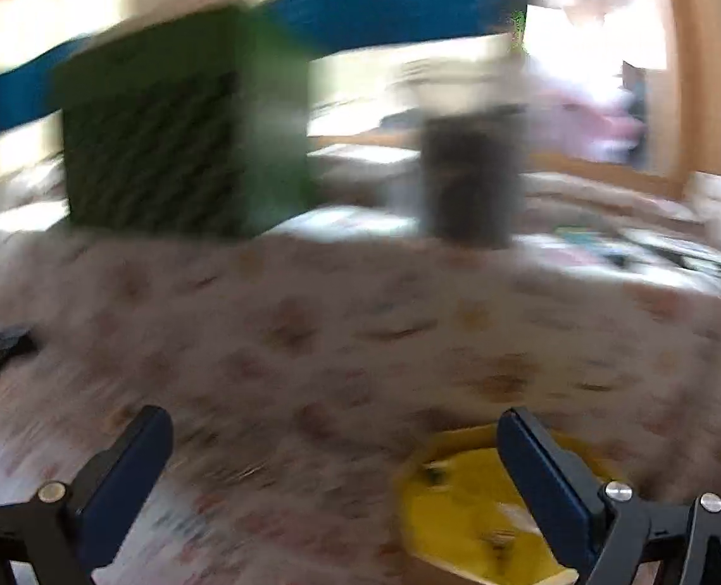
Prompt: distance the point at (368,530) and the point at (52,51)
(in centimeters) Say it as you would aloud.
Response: forty-three centimetres

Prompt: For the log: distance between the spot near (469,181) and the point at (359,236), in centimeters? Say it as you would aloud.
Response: seven centimetres

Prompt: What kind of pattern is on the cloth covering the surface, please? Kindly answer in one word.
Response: Floral

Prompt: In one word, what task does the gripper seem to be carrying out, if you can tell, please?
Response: Unclear

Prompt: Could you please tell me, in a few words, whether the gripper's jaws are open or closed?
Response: Wide open

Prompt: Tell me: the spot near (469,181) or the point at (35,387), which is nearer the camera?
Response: the spot near (469,181)

